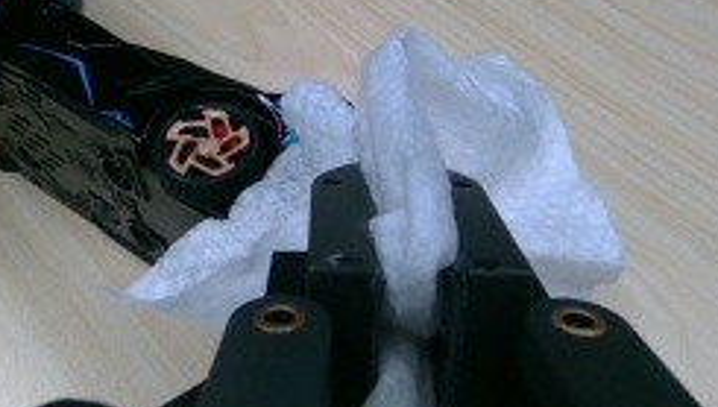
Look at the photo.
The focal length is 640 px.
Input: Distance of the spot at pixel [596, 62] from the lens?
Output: 24.2 centimeters.
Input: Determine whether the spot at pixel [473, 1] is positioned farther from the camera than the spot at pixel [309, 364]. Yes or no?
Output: Yes.
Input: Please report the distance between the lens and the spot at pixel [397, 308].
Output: 8.5 centimeters.
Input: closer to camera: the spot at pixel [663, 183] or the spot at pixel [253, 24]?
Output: The spot at pixel [663, 183].
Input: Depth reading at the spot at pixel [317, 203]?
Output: 9.1 centimeters.
